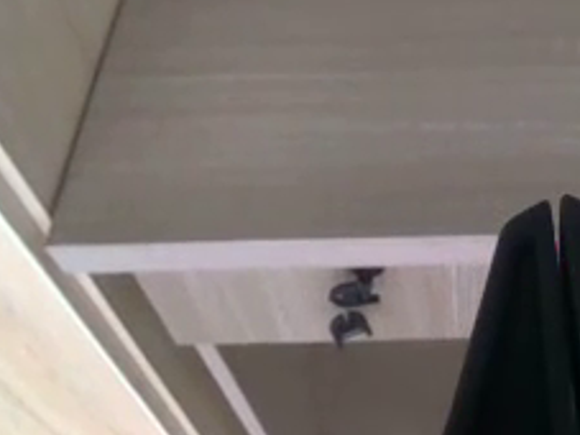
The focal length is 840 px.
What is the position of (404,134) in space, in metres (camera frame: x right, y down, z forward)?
(0.072, -0.052, 0.538)

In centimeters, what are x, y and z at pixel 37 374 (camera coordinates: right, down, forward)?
(-18.6, 12.0, 68.4)

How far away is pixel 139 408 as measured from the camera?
0.720m

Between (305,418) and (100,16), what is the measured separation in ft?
1.832

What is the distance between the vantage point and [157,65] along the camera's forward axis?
24.05 inches

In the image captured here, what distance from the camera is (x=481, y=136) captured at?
526 mm

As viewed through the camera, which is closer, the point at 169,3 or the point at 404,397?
the point at 169,3

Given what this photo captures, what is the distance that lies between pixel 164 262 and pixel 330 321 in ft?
0.369

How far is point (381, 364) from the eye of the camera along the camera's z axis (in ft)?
3.734

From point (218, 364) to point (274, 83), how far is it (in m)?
0.256

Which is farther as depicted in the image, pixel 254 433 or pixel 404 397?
pixel 404 397

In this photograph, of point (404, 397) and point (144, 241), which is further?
point (404, 397)

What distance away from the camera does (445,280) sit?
0.553m

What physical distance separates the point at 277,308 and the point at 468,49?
0.220m

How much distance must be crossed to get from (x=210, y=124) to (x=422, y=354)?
65.5 centimetres

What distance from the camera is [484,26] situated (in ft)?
1.930

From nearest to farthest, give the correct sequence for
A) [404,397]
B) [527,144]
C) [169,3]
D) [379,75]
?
[527,144] < [379,75] < [169,3] < [404,397]

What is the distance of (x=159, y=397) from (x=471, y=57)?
37.9 cm

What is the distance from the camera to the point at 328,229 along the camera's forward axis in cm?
50.3

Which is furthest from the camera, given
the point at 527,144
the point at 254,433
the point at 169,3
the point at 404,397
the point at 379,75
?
the point at 404,397

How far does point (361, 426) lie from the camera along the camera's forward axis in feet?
3.591

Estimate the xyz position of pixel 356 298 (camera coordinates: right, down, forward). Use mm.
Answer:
(42, 52, 540)

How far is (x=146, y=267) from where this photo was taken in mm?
534
